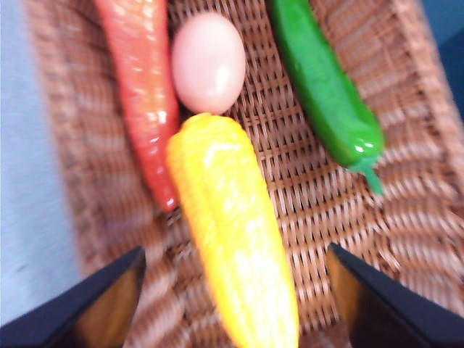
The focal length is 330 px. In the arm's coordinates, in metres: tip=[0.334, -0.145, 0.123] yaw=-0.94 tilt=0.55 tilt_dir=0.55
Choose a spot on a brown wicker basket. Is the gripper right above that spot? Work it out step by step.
Brown wicker basket: pixel (407, 231)
Spot straight below the gripper: (235, 250)
Error right in the picture ≈ 0.104 m
Error up in the picture ≈ 0.009 m
Picture right, in the arm's axes = (cos(yaw), sin(yaw)) = (cos(-0.94), sin(-0.94)) = (0.590, -0.808)
Picture up, in the arm's axes = (-sin(yaw), cos(yaw)) = (0.808, 0.590)
Move = error right * picture right + error up * picture up = 0.104 * (0.590, -0.808) + 0.009 * (0.808, 0.590) = (0.069, -0.079) m
Target = tip + move = (0.334, -0.145) + (0.069, -0.079) = (0.403, -0.224) m
Distance to move = sqrt(0.069^2 + (-0.079)^2) = 0.105 m
Lined up (within 0.02 m)? 0.105 >= 0.02, so no
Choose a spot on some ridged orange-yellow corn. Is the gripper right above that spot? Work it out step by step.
Ridged orange-yellow corn: pixel (226, 204)
Spot straight below the gripper: (235, 250)
Error right in the picture ≈ -0.004 m
Error up in the picture ≈ 0.022 m
Picture right, in the arm's axes = (cos(yaw), sin(yaw)) = (cos(-0.94), sin(-0.94)) = (0.590, -0.808)
Picture up, in the arm's axes = (-sin(yaw), cos(yaw)) = (0.808, 0.590)
Move = error right * picture right + error up * picture up = -0.004 * (0.590, -0.808) + 0.022 * (0.808, 0.590) = (0.015, 0.016) m
Target = tip + move = (0.334, -0.145) + (0.015, 0.016) = (0.349, -0.129) m
Distance to move = sqrt(0.015^2 + 0.016^2) = 0.022 m
Lined up (within 0.02 m)? 0.022 >= 0.02, so no
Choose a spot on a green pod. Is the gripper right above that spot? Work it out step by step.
Green pod: pixel (342, 119)
Spot straight below the gripper: (235, 250)
Error right in the picture ≈ 0.062 m
Error up in the picture ≈ 0.072 m
Picture right, in the arm's axes = (cos(yaw), sin(yaw)) = (cos(-0.94), sin(-0.94)) = (0.590, -0.808)
Picture up, in the arm's axes = (-sin(yaw), cos(yaw)) = (0.808, 0.590)
Move = error right * picture right + error up * picture up = 0.062 * (0.590, -0.808) + 0.072 * (0.808, 0.590) = (0.095, -0.008) m
Target = tip + move = (0.334, -0.145) + (0.095, -0.008) = (0.429, -0.153) m
Distance to move = sqrt(0.095^2 + (-0.008)^2) = 0.095 m
Lined up (within 0.02 m)? 0.095 >= 0.02, so no
